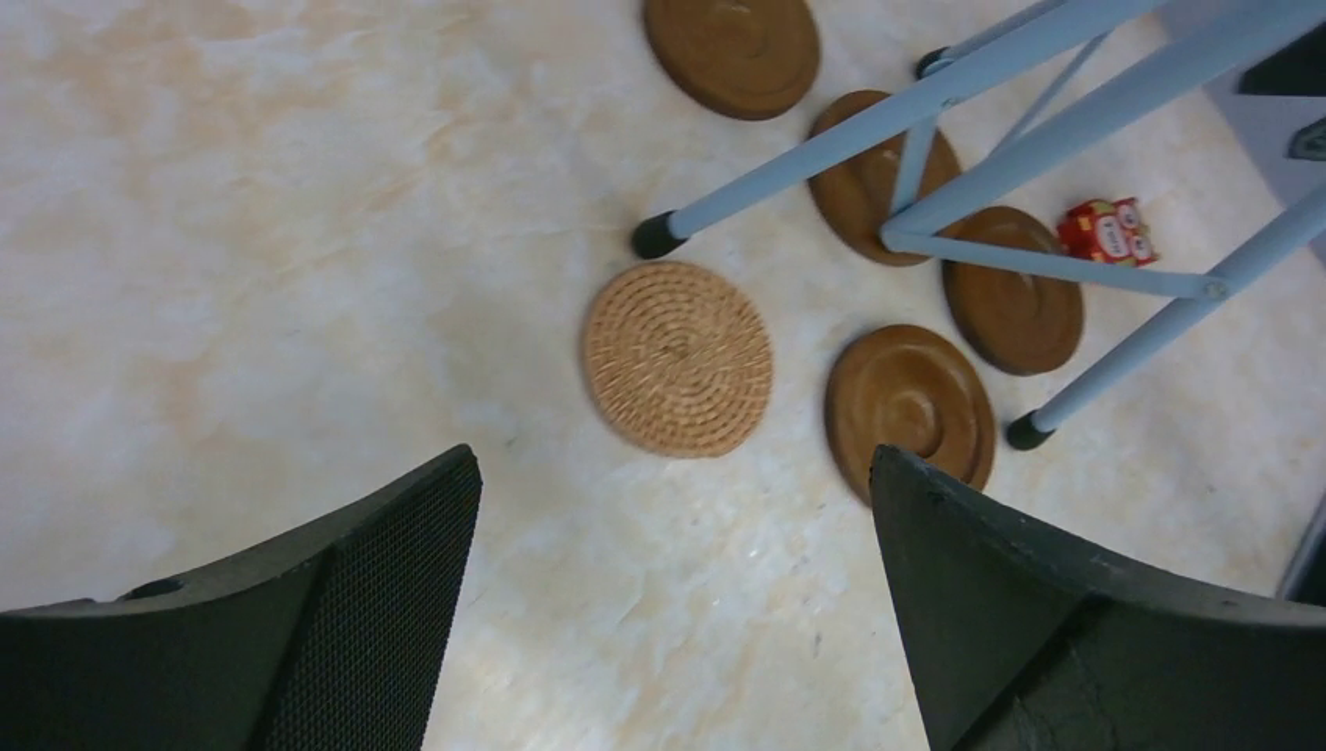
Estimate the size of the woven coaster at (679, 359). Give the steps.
Physical span ≈ 9.8 cm
Opposite edges: (677, 262), (677, 457)
Span in pixels = 457 − 262 = 195 px
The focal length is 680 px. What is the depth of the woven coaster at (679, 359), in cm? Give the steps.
Distance = focal length × physical span ÷ span in pixels = 680 × 9.8 ÷ 195 = 34.2 cm
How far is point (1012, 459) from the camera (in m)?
0.402
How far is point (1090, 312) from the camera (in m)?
0.457
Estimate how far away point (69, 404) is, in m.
0.239
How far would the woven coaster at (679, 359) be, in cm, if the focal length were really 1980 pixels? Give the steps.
Distance = focal length × physical span ÷ span in pixels = 1980 × 9.8 ÷ 195 = 99.5 cm
